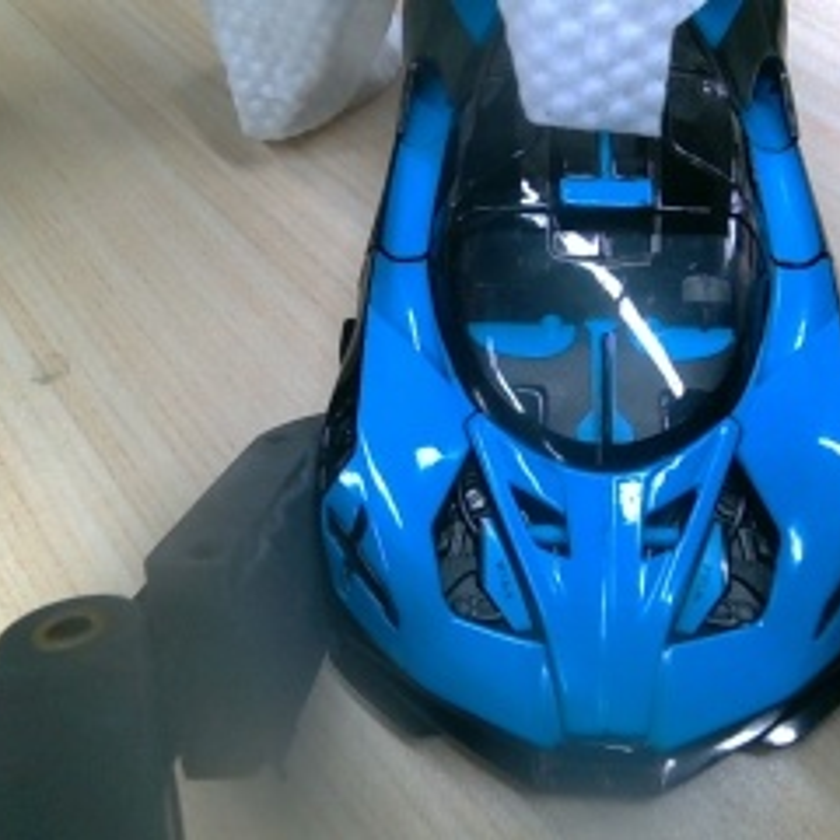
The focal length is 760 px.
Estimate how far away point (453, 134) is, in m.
0.097
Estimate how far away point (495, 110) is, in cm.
9.1
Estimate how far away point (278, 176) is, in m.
0.145
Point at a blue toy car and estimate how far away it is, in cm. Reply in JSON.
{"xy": [610, 526], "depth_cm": 7.6}
